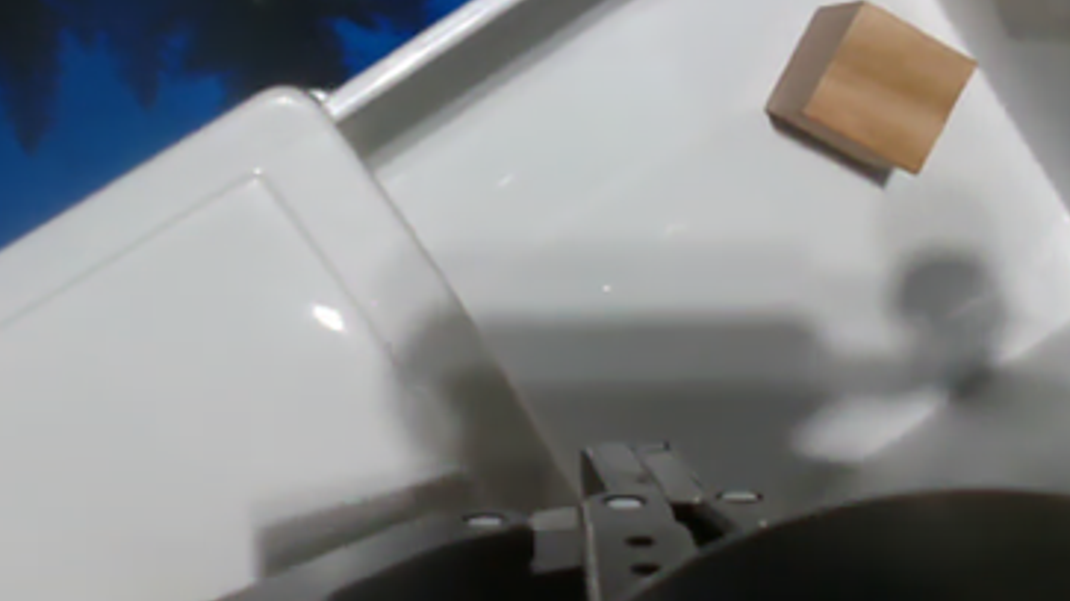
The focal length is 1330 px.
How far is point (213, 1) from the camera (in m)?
0.426
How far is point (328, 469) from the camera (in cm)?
23.0
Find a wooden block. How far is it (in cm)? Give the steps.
Position in the image: (871, 89)
Edges: (796, 46), (943, 126)
Size in the image = √((943 − 796)² + (126 − 46)²) = 167 px
Physical size ≈ 3.8 cm
Depth = focal length × physical size ÷ size in the image = 1330 × 3.8 ÷ 167 = 30.3 cm
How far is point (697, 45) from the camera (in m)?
0.328
